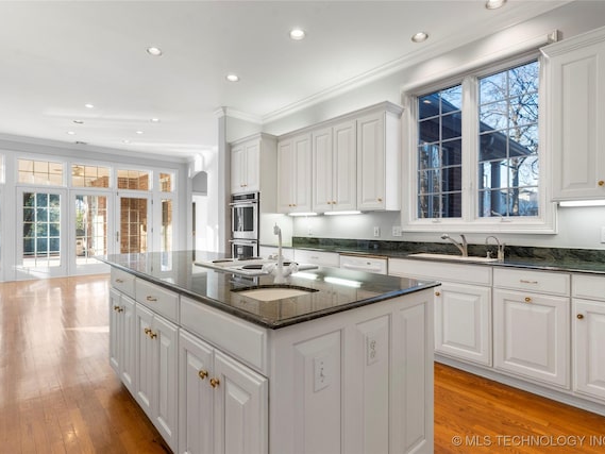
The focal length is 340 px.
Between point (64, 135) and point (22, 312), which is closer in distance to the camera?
point (22, 312)

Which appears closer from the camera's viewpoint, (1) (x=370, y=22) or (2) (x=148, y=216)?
(1) (x=370, y=22)

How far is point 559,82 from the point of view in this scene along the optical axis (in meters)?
2.37

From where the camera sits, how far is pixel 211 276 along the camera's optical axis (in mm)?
1808

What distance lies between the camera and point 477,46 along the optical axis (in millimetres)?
3090

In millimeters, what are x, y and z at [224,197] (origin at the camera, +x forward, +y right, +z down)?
(5162, -1180, -452)

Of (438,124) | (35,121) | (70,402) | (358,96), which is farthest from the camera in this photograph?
(35,121)

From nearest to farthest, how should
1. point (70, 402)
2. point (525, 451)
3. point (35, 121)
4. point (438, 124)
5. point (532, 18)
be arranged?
1. point (525, 451)
2. point (70, 402)
3. point (532, 18)
4. point (438, 124)
5. point (35, 121)

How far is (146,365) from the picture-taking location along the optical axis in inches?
74.5

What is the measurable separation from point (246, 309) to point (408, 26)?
9.95 ft

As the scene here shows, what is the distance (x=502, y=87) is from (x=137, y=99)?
14.9 feet

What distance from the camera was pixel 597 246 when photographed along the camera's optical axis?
243 cm

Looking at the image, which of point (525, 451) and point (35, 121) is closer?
point (525, 451)

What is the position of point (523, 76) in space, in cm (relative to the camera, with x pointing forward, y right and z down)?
(289, 190, -130)

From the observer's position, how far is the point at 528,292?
2287 millimetres

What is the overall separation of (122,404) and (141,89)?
385 cm

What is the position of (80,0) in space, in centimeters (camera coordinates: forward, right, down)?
(266, -174, -177)

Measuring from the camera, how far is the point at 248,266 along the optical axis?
7.32 ft

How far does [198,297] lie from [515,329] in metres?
2.20

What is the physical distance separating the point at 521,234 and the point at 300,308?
8.13 feet

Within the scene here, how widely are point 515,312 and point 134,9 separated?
148 inches

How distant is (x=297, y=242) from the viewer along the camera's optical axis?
5.06m

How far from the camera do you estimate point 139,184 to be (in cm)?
830
